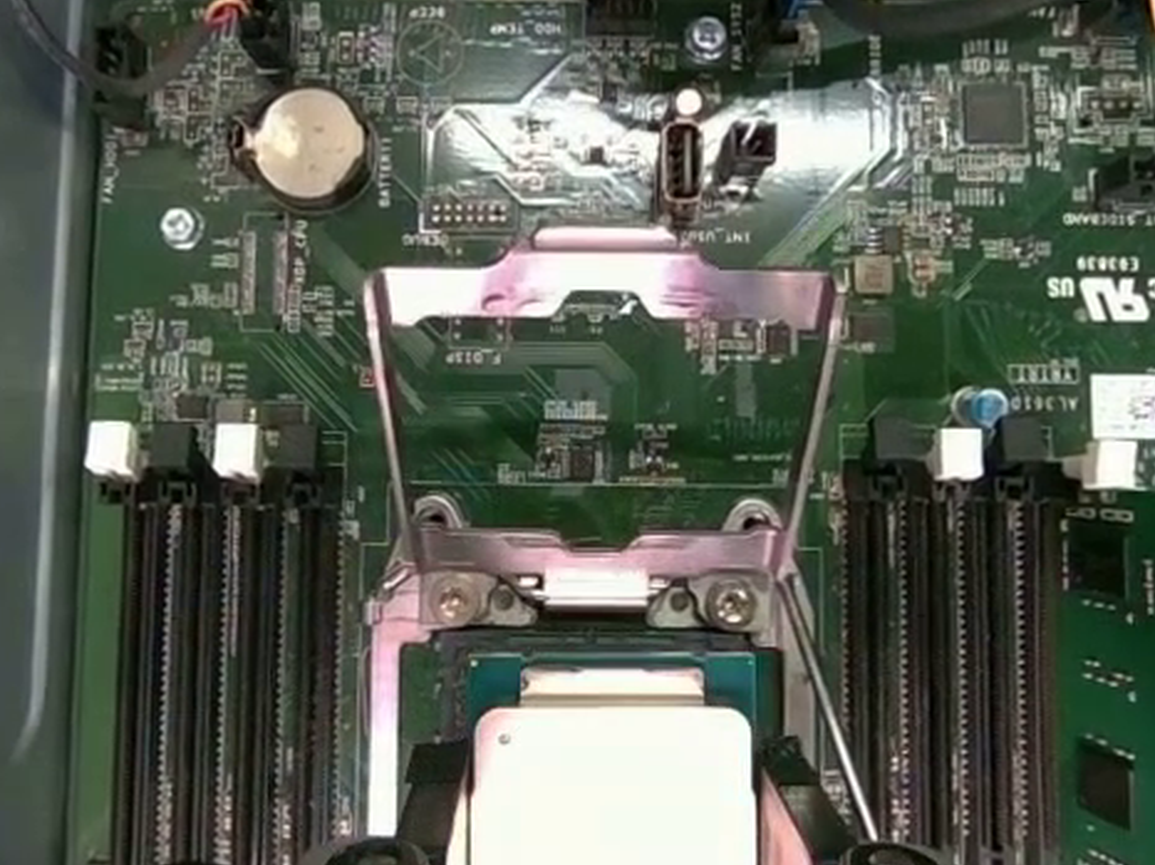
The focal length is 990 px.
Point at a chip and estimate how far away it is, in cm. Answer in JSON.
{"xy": [992, 102], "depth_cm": 17.7}
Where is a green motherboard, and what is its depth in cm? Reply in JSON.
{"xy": [1081, 234], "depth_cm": 17.5}
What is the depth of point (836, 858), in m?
0.114
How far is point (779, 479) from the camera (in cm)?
17.2
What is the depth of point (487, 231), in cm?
17.7
